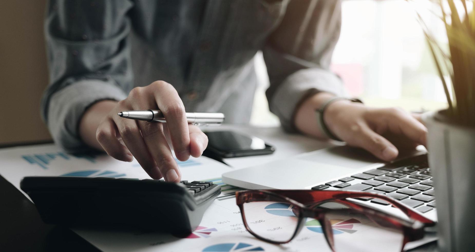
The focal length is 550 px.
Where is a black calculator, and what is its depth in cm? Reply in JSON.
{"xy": [121, 202], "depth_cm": 45.6}
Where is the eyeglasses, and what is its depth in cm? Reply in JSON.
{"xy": [330, 218], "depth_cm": 45.7}
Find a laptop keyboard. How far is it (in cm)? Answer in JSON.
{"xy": [393, 183], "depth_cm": 56.9}
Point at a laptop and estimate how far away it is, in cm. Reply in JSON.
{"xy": [348, 176], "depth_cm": 61.1}
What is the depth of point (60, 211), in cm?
48.3
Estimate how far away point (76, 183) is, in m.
0.458
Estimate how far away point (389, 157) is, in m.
0.687
